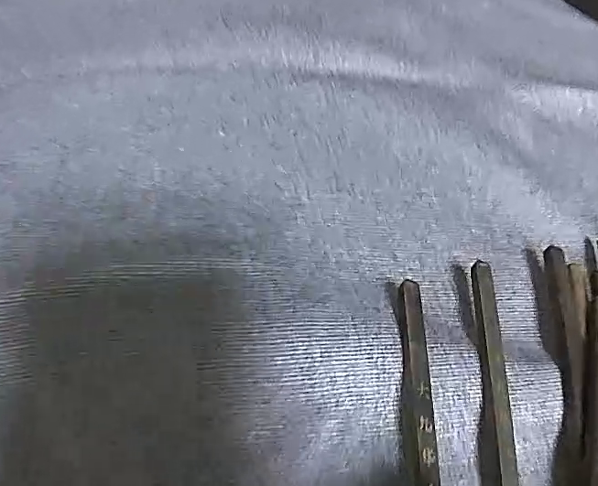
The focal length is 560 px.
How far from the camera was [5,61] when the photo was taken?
0.742 feet

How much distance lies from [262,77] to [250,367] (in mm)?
133

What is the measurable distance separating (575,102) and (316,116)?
0.150 m

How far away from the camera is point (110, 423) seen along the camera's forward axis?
0.146 meters

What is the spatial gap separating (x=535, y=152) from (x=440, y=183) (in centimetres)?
6.1

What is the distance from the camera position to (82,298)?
6.52 inches

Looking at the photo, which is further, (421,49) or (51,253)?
(421,49)

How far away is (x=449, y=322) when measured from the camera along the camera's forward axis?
0.181 meters

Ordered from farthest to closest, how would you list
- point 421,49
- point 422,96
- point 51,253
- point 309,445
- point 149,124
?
point 421,49 > point 422,96 > point 149,124 > point 51,253 > point 309,445

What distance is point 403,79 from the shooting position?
0.253 m

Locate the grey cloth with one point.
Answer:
(82,155)

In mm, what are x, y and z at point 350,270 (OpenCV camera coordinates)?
(17, 9, 187)

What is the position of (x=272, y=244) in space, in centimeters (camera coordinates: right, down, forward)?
(-0.9, 0.1, 18.7)

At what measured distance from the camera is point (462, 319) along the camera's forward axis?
0.600 ft

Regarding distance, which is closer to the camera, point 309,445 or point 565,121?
point 309,445

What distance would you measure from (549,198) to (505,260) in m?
0.048

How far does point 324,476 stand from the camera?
146mm

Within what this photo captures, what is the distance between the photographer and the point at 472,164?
228 mm
